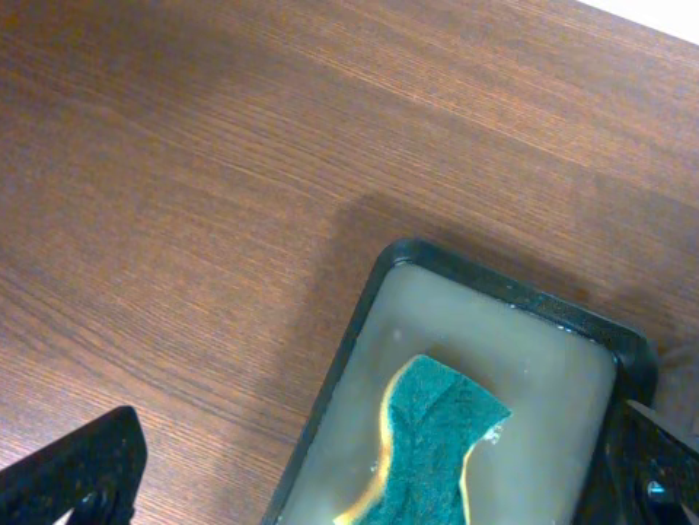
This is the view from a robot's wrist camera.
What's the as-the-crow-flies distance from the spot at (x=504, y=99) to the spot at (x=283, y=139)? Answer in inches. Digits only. 7.1
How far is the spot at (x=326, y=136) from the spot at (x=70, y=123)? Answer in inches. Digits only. 7.6
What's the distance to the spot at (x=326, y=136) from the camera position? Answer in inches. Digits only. 14.4
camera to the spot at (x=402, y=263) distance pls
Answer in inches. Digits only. 13.1
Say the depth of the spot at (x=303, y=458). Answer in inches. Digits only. 11.9
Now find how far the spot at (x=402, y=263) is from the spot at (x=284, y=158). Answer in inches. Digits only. 4.7
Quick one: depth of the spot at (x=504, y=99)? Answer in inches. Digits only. 14.7
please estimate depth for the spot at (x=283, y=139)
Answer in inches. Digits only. 14.4
